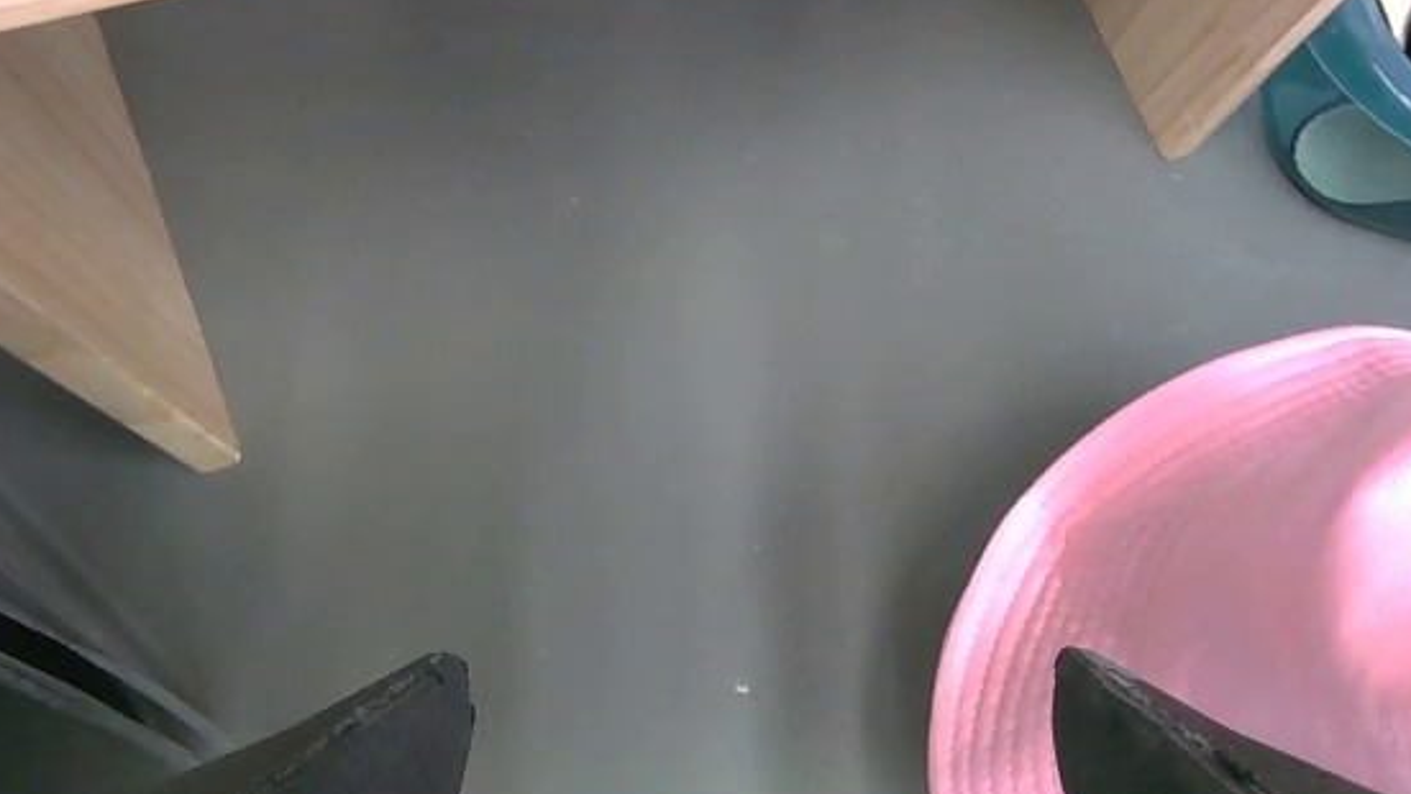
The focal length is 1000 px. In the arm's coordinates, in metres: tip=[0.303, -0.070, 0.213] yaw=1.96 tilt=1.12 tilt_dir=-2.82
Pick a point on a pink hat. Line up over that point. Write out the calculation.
Pink hat: pixel (1304, 539)
Going straight down, the gripper lands at: (679, 743)
Gap right in the picture ≈ 0.107 m
Gap up in the picture ≈ 0.030 m
Picture right, in the arm's axes = (cos(yaw), sin(yaw)) = (cos(1.96), sin(1.96)) = (-0.379, 0.925)
Picture up, in the arm's axes = (-sin(yaw), cos(yaw)) = (-0.925, -0.379)
Move = gap right * picture right + gap up * picture up = 0.107 * (-0.379, 0.925) + 0.030 * (-0.925, -0.379) = (-0.068, 0.088) m
Target = tip + move = (0.303, -0.070) + (-0.068, 0.088) = (0.235, 0.018) m
Length of the move = sqrt((-0.068)^2 + 0.088^2) = 0.111 m
Already lined up (within 0.02 m)? 0.111 >= 0.02, so no
